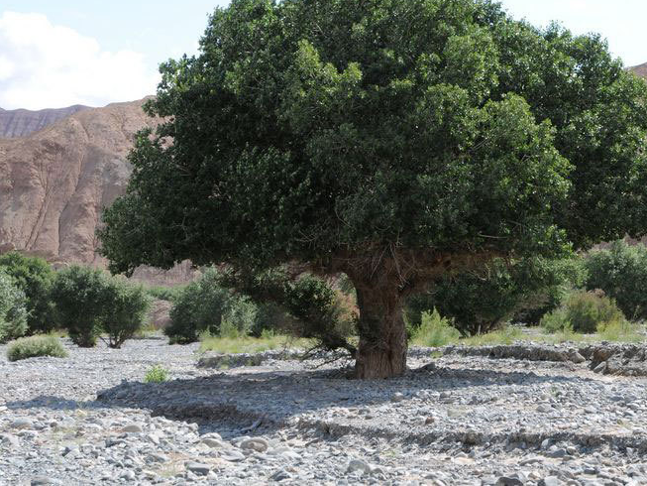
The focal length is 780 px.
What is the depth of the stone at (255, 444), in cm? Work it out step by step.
Endpoints: (240, 442), (269, 446)
True size ≈ 34.0 cm
Size in pixels = √((269 - 240)² + (446 - 442)²) = 29 px
Distance from the camera = focal length · true size / size in pixels = 780 · 34.0 / 29 = 914.5 cm
